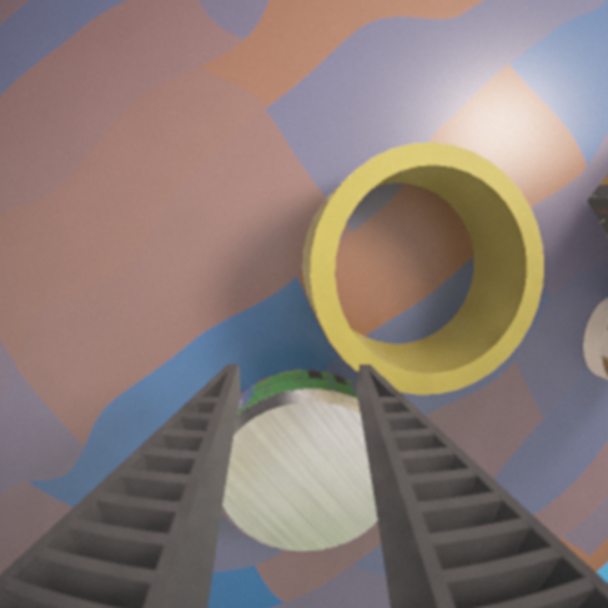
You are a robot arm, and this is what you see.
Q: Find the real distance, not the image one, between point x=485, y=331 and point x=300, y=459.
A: 9.2 cm
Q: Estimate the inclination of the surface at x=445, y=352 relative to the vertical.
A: 0°
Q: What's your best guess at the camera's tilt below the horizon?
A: 81°
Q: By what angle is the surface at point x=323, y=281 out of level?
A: 0°
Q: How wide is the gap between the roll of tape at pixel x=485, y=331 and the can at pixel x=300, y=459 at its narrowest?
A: 1.2 cm
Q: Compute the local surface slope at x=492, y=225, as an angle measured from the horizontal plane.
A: 90°
